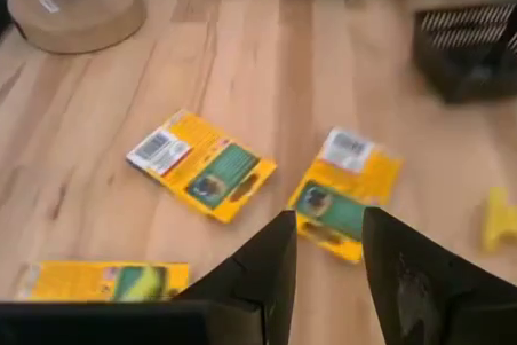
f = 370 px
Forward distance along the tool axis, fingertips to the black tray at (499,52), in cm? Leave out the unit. 37
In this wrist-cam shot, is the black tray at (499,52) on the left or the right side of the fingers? right
